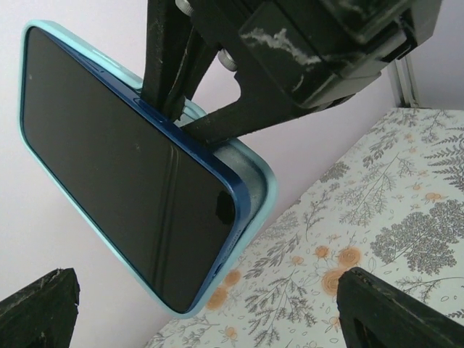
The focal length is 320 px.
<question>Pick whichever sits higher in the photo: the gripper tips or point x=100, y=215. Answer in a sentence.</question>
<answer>Point x=100, y=215 is higher in the photo.</answer>
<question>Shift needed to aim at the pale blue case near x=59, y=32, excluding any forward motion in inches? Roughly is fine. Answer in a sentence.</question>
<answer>Shift 3 in left and 3 in up.</answer>
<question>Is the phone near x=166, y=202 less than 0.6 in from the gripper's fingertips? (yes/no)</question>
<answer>No.</answer>
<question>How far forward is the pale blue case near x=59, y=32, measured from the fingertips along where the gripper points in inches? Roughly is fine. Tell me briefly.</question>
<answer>Approximately 3 in.</answer>
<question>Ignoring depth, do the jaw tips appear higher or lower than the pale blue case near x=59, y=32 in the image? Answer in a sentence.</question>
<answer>In the image, the jaw tips appear lower than the pale blue case near x=59, y=32.</answer>
